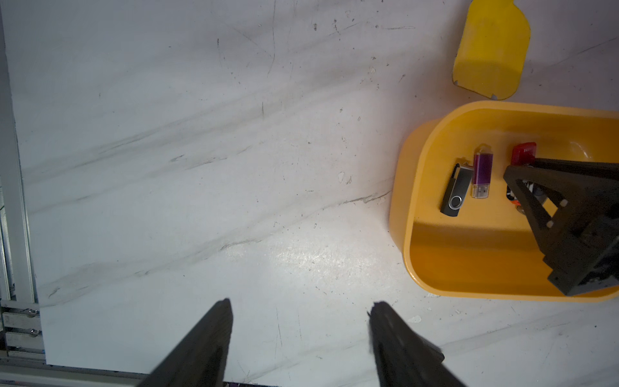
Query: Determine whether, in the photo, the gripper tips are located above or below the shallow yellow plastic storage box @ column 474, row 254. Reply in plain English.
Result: In the photo, the gripper tips are below the shallow yellow plastic storage box @ column 474, row 254.
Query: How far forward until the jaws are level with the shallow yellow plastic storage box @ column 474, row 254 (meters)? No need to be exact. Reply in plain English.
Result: For the fingertips to be even with the shallow yellow plastic storage box @ column 474, row 254, the arm must advance 0.14 meters.
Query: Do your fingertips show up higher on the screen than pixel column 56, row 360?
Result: Yes.
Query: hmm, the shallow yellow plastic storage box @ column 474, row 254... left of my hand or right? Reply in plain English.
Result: Measured against the claw, the shallow yellow plastic storage box @ column 474, row 254 lies right.
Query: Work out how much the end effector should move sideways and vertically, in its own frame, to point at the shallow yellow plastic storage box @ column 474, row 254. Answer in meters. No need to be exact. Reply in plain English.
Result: The alignment correction needed for the shallow yellow plastic storage box @ column 474, row 254 in gripper coordinates is 0.21 meters to the right and 0.10 meters down.
